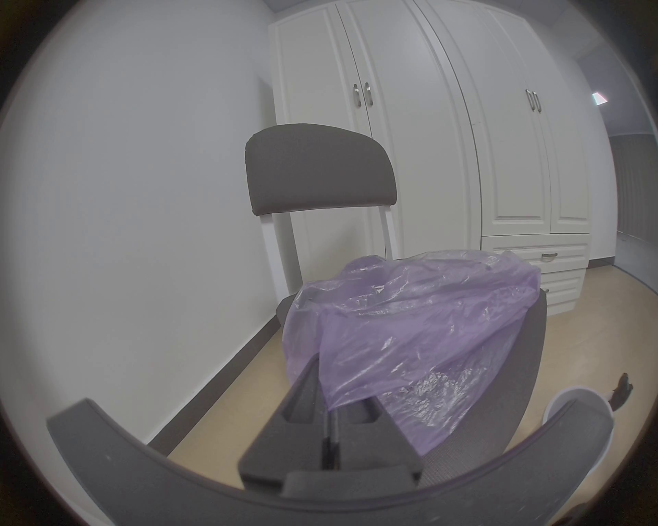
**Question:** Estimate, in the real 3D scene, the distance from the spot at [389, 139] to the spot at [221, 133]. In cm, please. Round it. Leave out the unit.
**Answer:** 70

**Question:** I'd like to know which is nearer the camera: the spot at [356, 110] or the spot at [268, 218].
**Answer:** spot at [268, 218]

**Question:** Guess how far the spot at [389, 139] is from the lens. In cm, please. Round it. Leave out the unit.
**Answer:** 56

